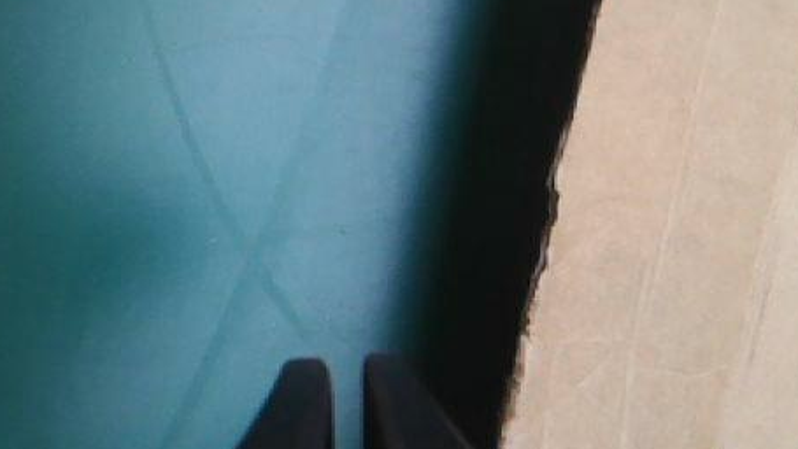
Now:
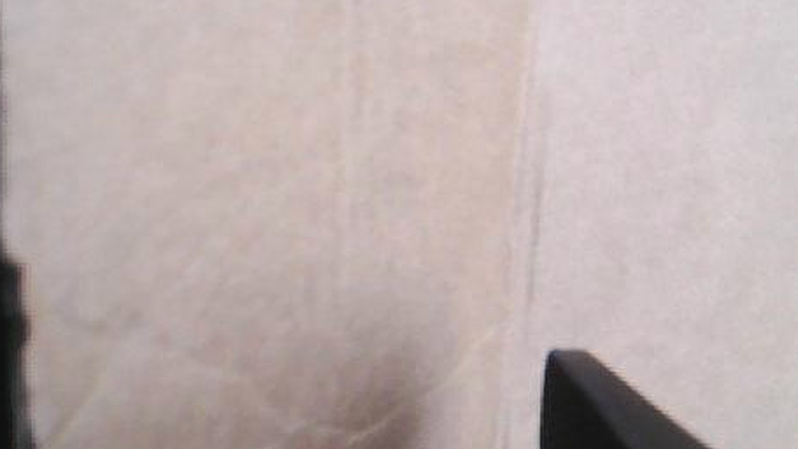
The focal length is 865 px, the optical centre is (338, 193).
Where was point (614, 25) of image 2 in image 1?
out of view
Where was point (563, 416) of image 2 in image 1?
on the gripper
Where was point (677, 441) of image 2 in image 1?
on the gripper
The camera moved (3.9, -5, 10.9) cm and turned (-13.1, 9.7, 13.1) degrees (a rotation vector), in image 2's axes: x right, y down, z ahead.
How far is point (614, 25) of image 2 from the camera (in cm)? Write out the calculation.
In image 1: out of view, so can't triangulate
Estimated depth ≈ 16.4 cm
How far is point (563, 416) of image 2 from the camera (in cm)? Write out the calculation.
In image 1: it moves with the camera, so can't triangulate
Estimated depth ≈ 10.8 cm
